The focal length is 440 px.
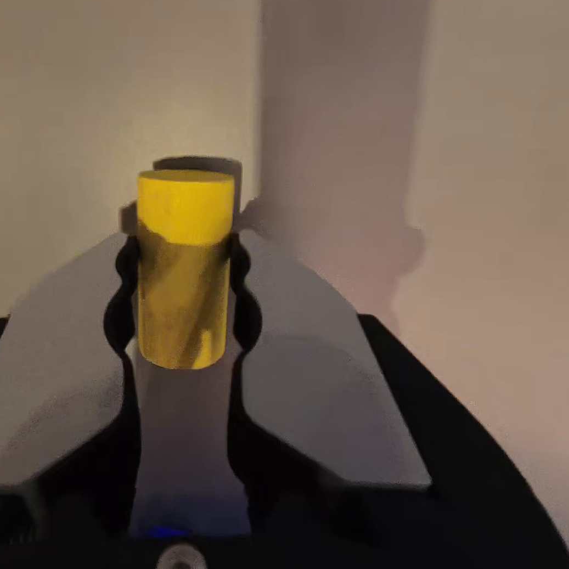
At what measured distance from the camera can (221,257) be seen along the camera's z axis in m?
0.130

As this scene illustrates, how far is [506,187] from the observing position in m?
0.160

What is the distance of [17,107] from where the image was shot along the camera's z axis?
132mm

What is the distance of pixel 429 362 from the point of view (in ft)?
0.596

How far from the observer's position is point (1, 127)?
0.133 metres

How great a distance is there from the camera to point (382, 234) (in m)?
0.161

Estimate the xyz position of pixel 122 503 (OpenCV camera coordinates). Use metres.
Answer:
(-0.075, 0.100, 0.195)

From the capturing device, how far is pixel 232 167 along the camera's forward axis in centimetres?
14.8

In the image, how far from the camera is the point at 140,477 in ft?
0.631

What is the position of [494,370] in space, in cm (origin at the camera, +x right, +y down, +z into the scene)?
(7.3, 3.1, 18.5)

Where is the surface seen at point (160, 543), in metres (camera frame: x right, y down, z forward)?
(-0.015, 0.031, 0.052)

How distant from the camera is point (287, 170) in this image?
5.91 inches
